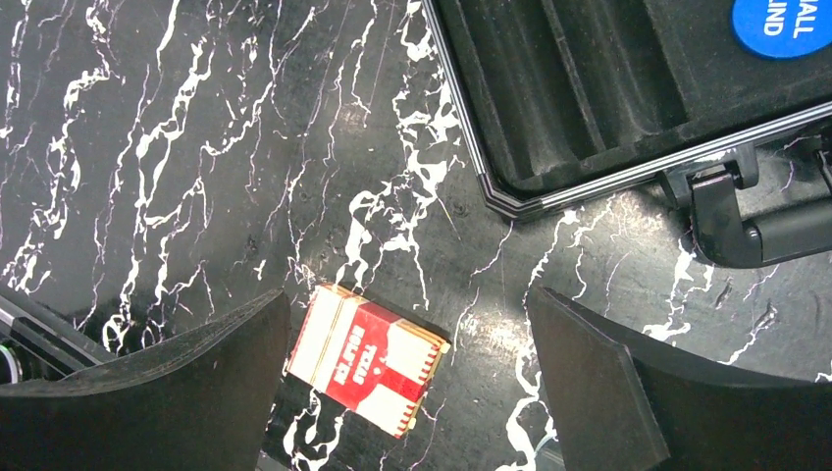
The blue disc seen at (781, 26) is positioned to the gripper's right.
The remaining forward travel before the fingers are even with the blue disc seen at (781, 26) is 5.0 inches.
